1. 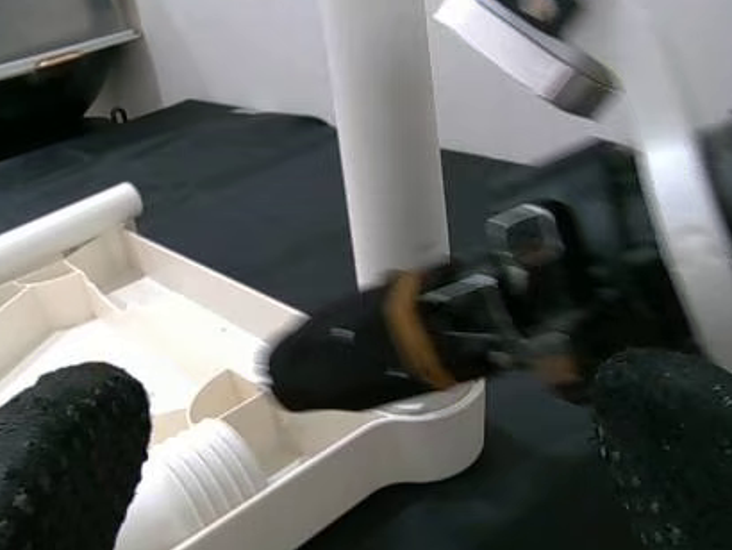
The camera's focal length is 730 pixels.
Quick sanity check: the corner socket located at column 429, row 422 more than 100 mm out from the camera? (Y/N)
Y
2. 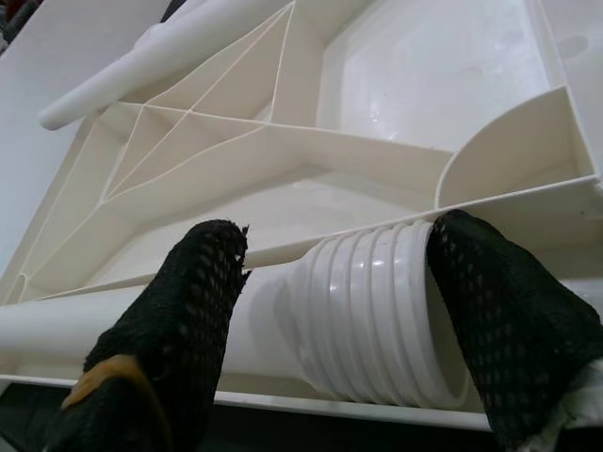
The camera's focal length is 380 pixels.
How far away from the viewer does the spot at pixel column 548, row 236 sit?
Its depth is about 91 mm.
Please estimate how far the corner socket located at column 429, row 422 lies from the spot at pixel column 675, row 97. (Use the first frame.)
Just about 148 mm.
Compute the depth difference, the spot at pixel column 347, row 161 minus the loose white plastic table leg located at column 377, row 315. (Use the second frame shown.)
That's about 62 mm.
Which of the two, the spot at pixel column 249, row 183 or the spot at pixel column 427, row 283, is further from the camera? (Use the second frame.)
Farther: the spot at pixel column 249, row 183
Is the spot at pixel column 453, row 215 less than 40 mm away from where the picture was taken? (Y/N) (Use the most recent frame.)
N
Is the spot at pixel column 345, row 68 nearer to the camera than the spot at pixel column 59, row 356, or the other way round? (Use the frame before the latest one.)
The spot at pixel column 345, row 68 is nearer.
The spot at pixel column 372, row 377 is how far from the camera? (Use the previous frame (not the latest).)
I'd say 198 mm.
